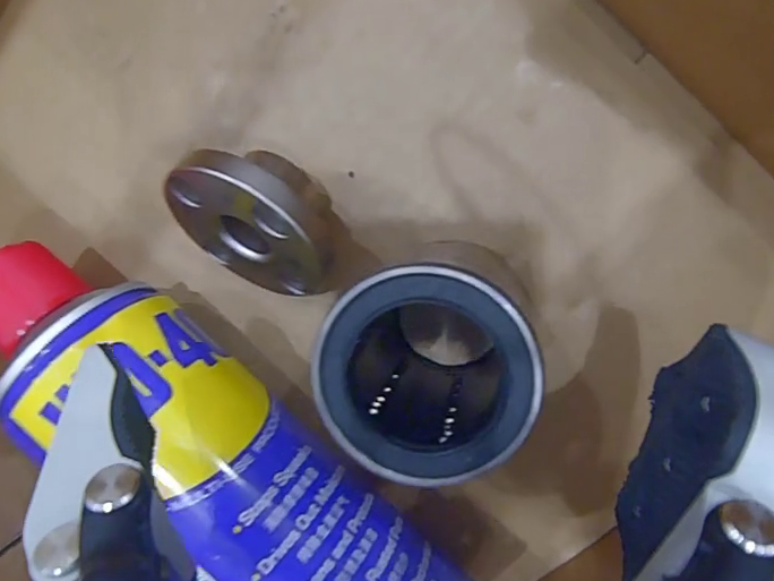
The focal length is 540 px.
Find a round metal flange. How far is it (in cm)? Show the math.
Pixel: (252, 210)
Endpoints: (175, 168), (332, 257)
Size in pixels = sqrt((332 - 175)^2 + (257 - 168)^2) = 180 px
Actual size: about 4.9 cm
Depth = focal length * actual size / size in pixels = 540 * 4.9 / 180 = 14.7 cm
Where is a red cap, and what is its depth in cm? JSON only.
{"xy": [10, 289], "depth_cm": 16.0}
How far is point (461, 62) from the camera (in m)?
0.17
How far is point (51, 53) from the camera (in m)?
0.19
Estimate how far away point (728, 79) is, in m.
0.13
